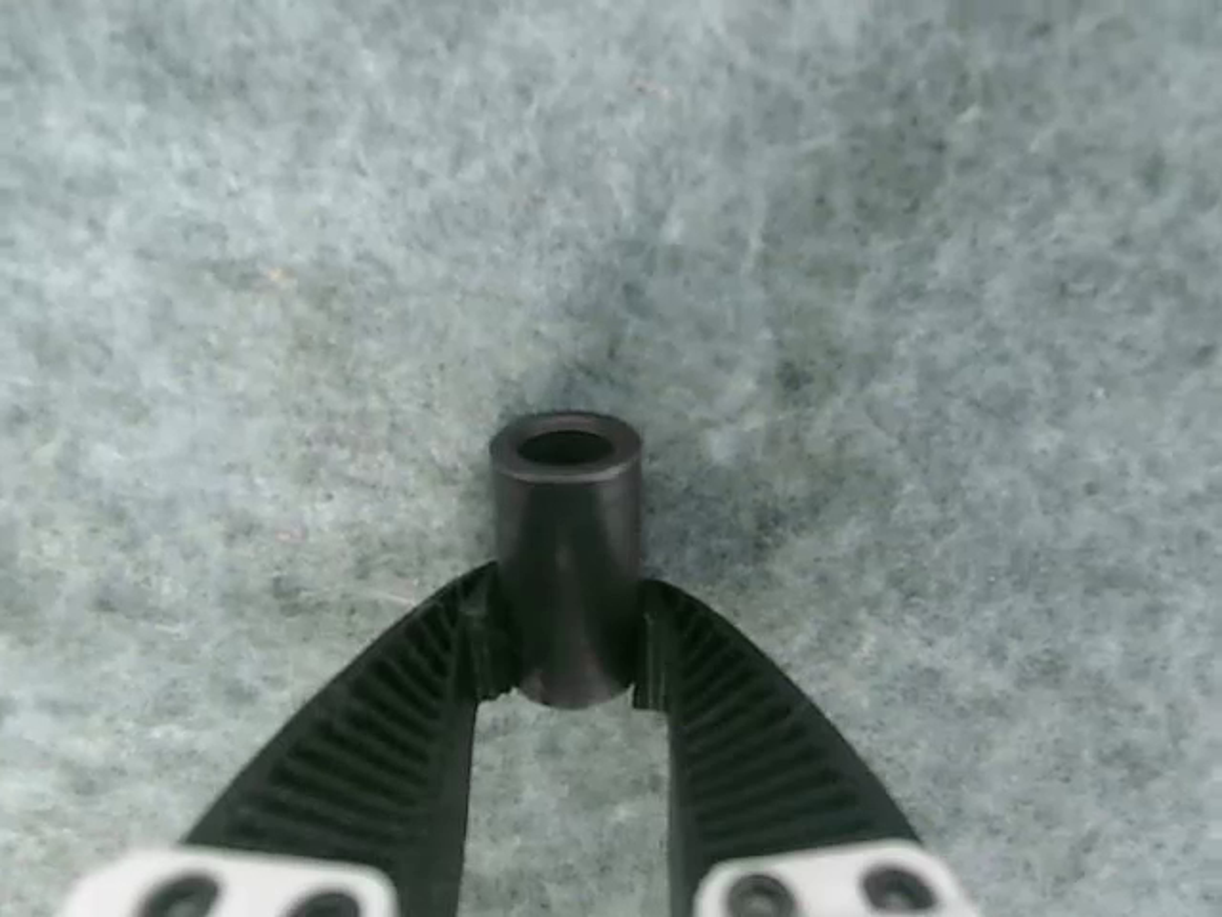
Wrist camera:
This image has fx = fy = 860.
Q: Can the hand, opened 30 mm, get around the black sleeve? Return a boolean.
A: true
Q: what length is the black sleeve
Tell me briefly.
A: Measured along its longest side, the black sleeve is about 39 mm.
